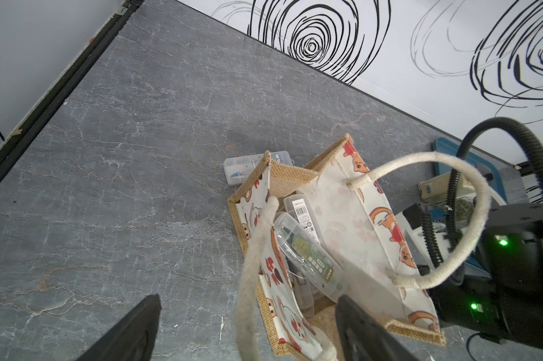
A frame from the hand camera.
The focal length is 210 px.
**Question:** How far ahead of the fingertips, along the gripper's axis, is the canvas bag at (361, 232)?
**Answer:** Roughly 16 centimeters ahead of the tips.

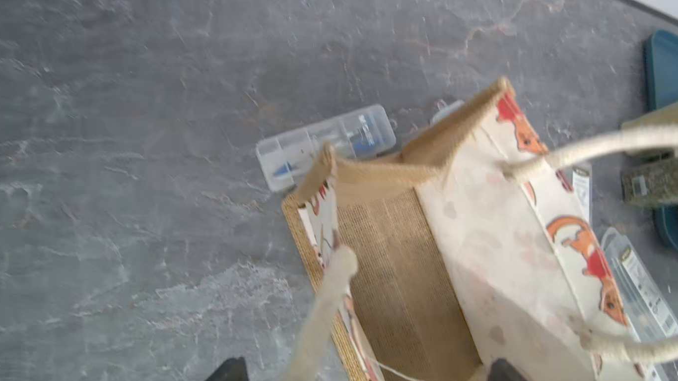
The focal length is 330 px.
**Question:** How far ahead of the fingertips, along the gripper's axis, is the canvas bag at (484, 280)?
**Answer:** Roughly 15 centimeters ahead of the tips.

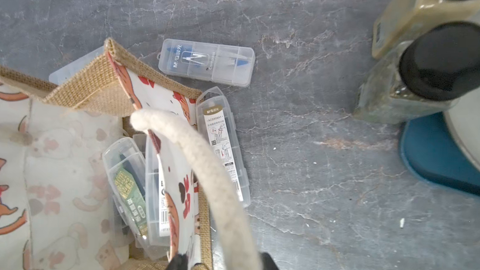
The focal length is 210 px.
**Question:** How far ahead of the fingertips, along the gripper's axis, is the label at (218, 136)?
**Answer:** Roughly 17 centimeters ahead of the tips.

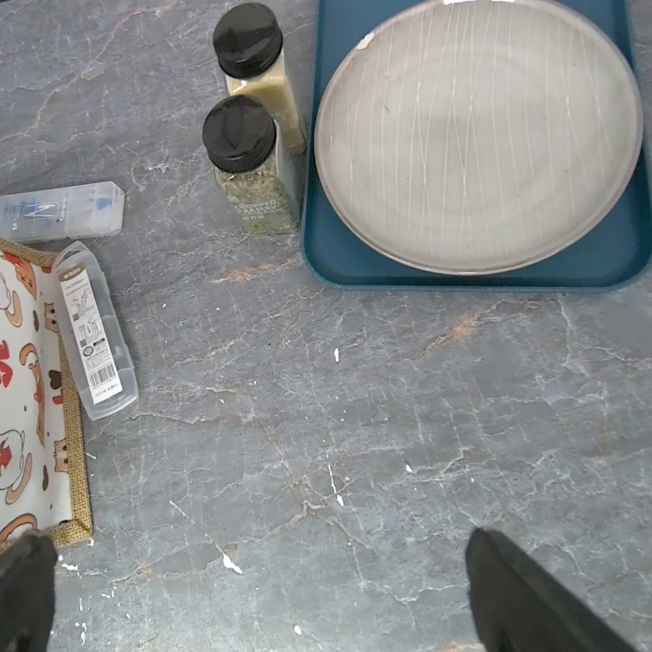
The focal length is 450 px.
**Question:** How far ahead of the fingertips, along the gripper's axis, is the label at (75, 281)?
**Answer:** Roughly 29 centimeters ahead of the tips.

